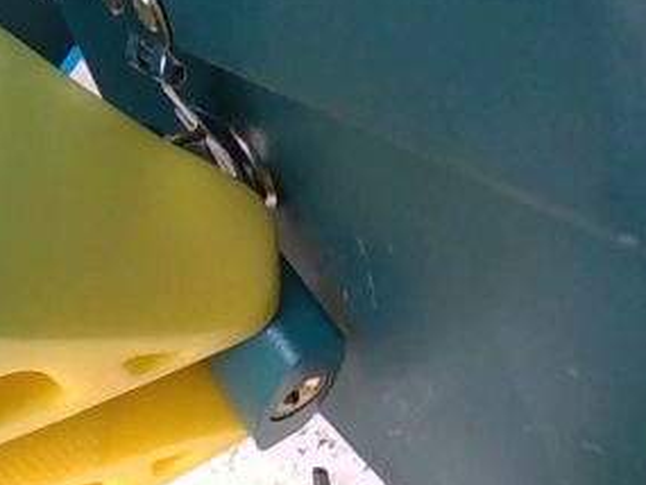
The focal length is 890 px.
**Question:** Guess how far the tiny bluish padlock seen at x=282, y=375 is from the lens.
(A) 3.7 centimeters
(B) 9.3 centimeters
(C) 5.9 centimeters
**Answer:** (B) 9.3 centimeters

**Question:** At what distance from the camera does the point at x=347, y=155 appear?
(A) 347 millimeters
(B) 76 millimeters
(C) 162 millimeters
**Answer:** (B) 76 millimeters

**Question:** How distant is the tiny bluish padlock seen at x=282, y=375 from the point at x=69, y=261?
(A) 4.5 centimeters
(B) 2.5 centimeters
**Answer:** (B) 2.5 centimeters

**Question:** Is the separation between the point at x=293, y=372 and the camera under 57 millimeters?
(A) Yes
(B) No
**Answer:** (B) No

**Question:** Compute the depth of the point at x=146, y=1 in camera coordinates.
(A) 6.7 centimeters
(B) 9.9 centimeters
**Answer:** (B) 9.9 centimeters

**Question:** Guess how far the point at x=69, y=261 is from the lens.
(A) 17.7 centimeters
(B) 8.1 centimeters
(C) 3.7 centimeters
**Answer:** (B) 8.1 centimeters

